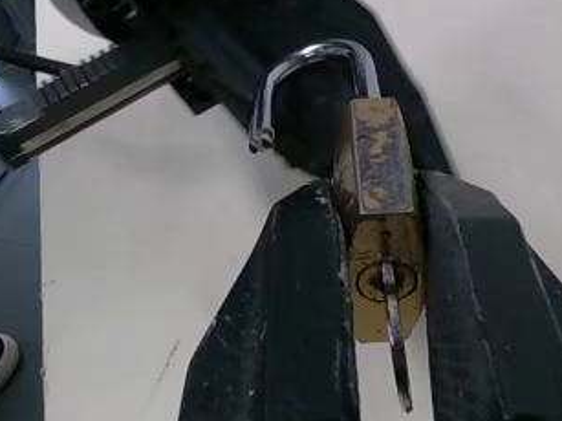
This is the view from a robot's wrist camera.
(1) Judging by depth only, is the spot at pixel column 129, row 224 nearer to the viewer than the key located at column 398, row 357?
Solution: Nope.
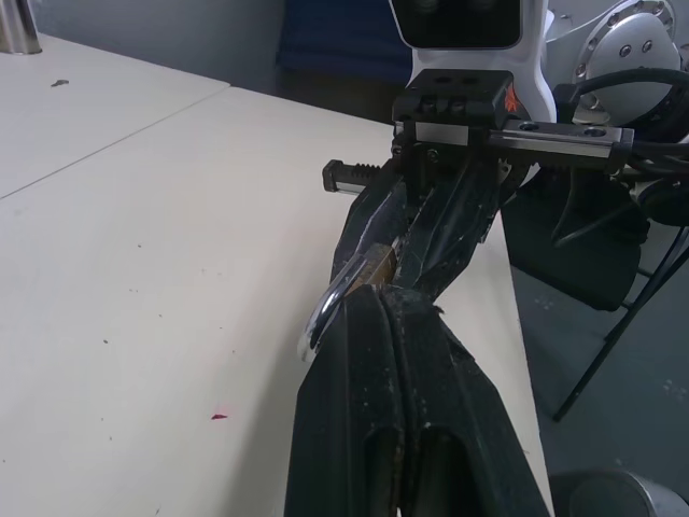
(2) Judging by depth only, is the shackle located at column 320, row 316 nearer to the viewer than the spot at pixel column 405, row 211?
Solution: Yep.
